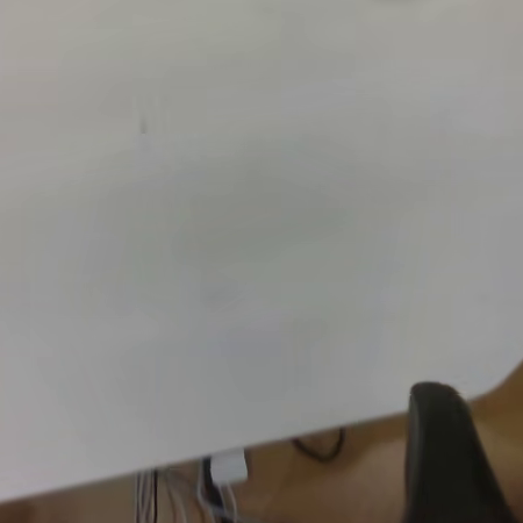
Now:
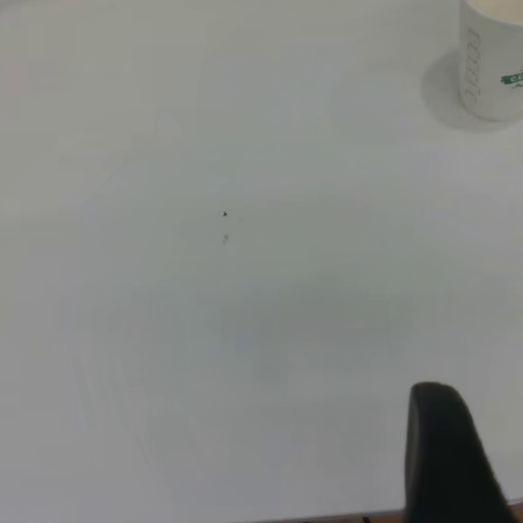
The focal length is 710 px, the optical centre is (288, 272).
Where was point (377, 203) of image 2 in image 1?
[306, 96]
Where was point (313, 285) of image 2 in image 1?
[247, 196]
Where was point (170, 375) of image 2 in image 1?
[106, 312]
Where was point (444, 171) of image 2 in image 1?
[375, 51]
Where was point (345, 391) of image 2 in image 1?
[293, 306]
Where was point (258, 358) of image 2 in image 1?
[198, 283]
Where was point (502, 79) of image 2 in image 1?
out of view
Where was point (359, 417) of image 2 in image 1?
[311, 332]
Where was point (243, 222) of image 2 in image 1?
[162, 133]
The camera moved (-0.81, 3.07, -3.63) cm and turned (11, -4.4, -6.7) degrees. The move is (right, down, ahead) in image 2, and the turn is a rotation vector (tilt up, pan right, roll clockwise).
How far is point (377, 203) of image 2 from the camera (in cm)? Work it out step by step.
In image 1: (306, 96)
Lens distortion: small
With the camera's turn undone = (306, 96) rotated by (-11, 4.4, 6.7) degrees = (372, 241)
Parallax in y = 241 − 203 = 38 px
Pixels from centre = 241 − 272 = -31 px
Depth = (focal length × move down − pixels from centre × move ahead) ÷ parallax = (710 × 3.07 − (-31) × (-3.63)) ÷ 38 = (2179.7 − 112.53) ÷ 38 = 2067.17 ÷ 38 = 54.4 cm
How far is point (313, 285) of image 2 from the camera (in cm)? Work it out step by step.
In image 1: (247, 196)
Lens distortion: small
With the camera's turn undone = (247, 196) rotated by (-11, 4.4, 6.7) degrees = (303, 331)
Parallax in y = 331 − 285 = 46 px
Pixels from centre = 331 − 272 = 59 px
Depth = (focal length × move down − pixels from centre × move ahead) ÷ parallax = (710 × 3.07 − 59 × (-3.63)) ÷ 46 = (2179.7 − (-214.17)) ÷ 46 = 2393.87 ÷ 46 = 52.0 cm
